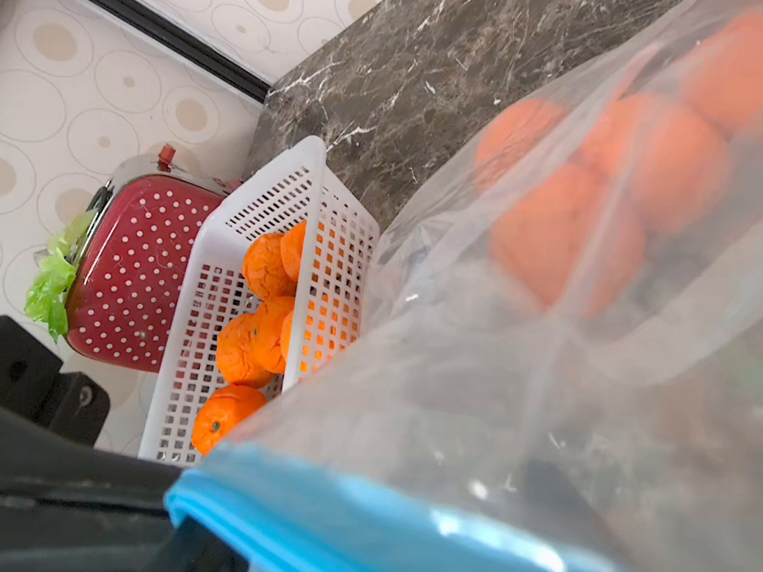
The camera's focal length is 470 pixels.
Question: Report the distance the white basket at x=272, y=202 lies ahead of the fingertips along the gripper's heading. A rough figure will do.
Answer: 15 inches

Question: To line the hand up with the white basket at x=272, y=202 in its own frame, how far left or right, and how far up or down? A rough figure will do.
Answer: left 5 inches, then down 4 inches

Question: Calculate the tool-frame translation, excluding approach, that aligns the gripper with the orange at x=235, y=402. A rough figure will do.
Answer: left 6 inches, then down 10 inches

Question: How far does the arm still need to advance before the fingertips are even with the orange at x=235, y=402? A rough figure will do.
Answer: 10 inches

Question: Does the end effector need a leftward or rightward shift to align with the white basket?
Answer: left

